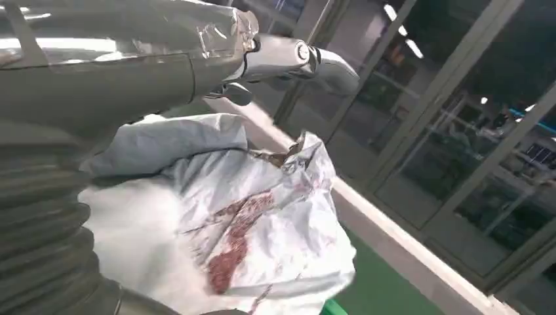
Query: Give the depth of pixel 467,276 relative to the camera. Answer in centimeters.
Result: 149 cm.
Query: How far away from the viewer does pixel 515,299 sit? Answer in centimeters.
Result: 139 cm.
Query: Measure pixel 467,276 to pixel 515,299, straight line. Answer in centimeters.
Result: 21 cm.
